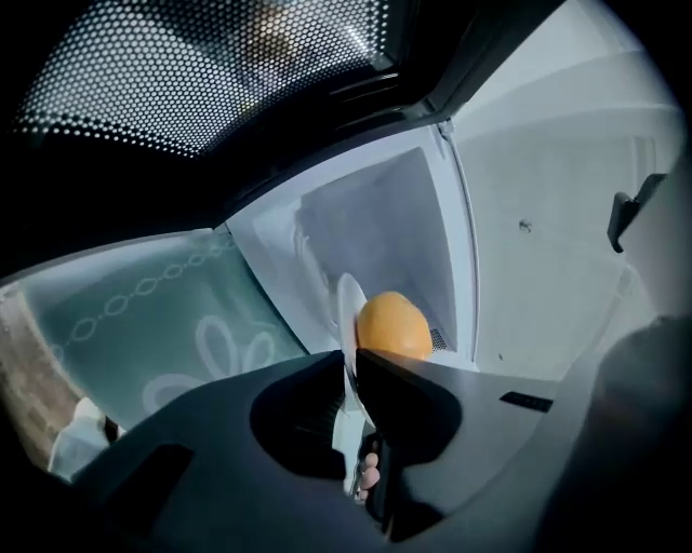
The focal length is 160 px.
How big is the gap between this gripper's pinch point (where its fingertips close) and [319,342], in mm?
123

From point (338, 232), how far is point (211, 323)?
34.1 cm

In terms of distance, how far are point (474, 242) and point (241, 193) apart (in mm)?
221

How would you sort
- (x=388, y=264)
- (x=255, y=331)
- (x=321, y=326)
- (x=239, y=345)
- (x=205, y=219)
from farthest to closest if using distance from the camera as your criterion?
(x=388, y=264)
(x=321, y=326)
(x=255, y=331)
(x=239, y=345)
(x=205, y=219)

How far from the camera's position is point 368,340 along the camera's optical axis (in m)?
0.111

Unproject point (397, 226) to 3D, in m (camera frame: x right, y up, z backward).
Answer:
(0.116, 0.109, -0.372)

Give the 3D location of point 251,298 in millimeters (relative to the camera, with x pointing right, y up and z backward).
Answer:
(-114, -31, -174)

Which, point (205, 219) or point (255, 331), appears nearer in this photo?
point (205, 219)

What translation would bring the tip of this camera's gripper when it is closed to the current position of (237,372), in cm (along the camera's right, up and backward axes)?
(-11.0, -3.8, -0.8)

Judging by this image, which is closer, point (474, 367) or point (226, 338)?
point (226, 338)

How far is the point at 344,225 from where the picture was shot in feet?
1.309

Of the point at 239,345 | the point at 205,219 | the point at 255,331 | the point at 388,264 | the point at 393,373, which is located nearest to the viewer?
the point at 393,373

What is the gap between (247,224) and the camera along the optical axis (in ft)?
0.474

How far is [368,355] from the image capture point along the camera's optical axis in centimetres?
8.8

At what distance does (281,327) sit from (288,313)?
0.106ft

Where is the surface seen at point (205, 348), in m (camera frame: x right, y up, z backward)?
(-0.115, -0.062, -0.100)

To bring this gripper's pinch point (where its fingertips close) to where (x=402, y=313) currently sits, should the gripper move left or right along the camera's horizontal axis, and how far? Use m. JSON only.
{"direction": "right", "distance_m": 0.032}

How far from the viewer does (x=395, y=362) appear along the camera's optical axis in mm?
76

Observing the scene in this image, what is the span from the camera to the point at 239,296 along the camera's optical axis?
15.8 cm

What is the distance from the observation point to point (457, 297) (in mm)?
170

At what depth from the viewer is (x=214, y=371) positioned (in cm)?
9.8

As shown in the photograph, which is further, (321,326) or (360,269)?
(360,269)

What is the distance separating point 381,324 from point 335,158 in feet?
0.447

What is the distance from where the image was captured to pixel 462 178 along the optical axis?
120mm

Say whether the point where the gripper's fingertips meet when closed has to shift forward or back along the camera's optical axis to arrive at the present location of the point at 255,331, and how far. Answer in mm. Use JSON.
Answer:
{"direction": "forward", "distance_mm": 52}

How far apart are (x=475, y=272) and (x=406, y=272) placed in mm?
279

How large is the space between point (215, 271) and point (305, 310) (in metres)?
0.109
